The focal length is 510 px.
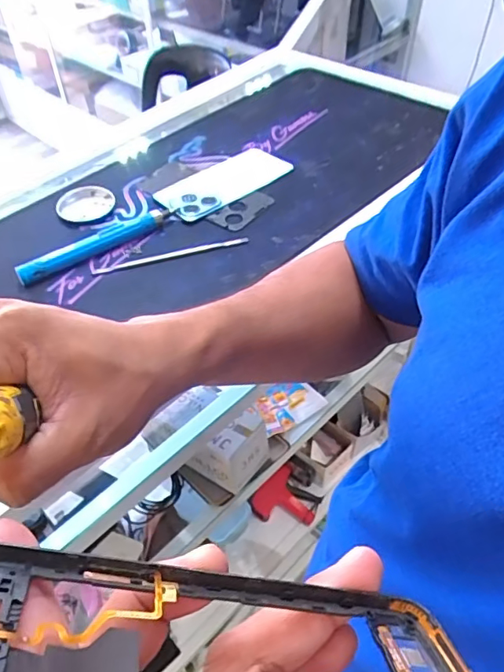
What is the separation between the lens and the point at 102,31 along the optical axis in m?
2.129

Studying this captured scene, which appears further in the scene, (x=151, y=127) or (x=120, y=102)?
(x=120, y=102)

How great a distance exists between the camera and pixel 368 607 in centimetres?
14.9

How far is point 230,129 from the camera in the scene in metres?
0.725

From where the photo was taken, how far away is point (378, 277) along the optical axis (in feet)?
1.224

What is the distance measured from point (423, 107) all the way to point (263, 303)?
20.42 inches

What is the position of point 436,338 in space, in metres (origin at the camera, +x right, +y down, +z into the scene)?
(0.086, 0.002, 0.248)

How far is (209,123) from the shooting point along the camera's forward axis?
0.732 metres

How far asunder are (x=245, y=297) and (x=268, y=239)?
0.739 ft

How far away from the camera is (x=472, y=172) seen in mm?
265

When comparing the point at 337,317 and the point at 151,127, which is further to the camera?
the point at 151,127

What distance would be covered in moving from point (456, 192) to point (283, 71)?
67.4 cm

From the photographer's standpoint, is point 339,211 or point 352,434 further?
point 352,434

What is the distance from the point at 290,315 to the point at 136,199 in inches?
13.07

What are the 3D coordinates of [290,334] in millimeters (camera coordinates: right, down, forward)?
(24, 0, 340)

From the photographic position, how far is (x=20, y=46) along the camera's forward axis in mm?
2172

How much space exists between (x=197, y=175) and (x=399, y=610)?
0.557m

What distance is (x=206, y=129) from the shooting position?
719mm

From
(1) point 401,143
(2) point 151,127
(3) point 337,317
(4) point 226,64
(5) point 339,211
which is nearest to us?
(3) point 337,317

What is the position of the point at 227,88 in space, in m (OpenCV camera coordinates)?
(-0.040, -0.371, 0.810)

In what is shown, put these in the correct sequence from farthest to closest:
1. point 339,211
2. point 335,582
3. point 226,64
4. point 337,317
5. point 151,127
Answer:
1. point 226,64
2. point 151,127
3. point 339,211
4. point 337,317
5. point 335,582

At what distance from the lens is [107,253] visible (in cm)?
52.9

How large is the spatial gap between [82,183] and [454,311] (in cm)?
50.7
